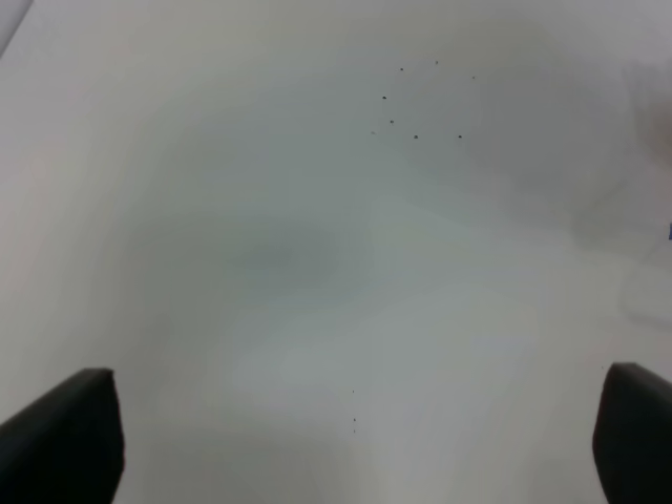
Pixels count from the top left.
<question>What's the camera depth reading for the point at (249, 132)?</question>
<answer>0.493 metres</answer>
<question>Say the depth of the point at (155, 478).</question>
<answer>0.367 metres</answer>
<question>Does the gap between the lens and the point at (358, 458) exceed 0.6 metres? Write 1 for yes and 0 for no.</question>
<answer>0</answer>
<question>Need depth of the point at (491, 138) from the camera.</question>
<answer>0.505 metres</answer>
